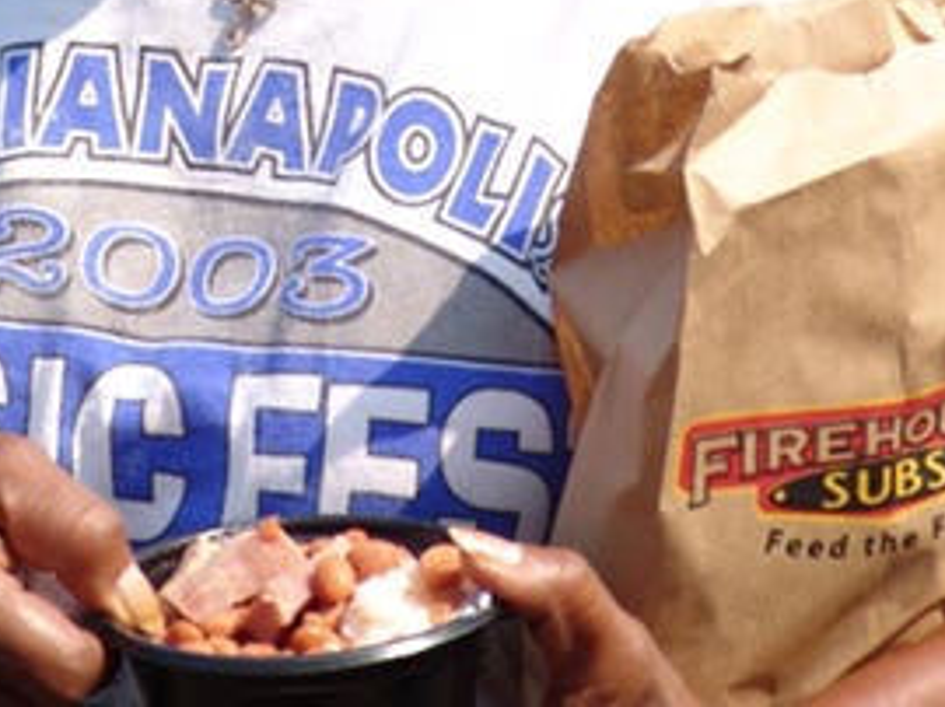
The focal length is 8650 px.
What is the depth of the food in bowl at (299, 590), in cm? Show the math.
Endpoints: (117, 596), (483, 596)
Real size ≈ 9.4 cm
Size in pixels = 483 - 117 = 366 px
Depth = focal length · real size / size in pixels = 8650 · 9.4 / 366 = 222.2 cm
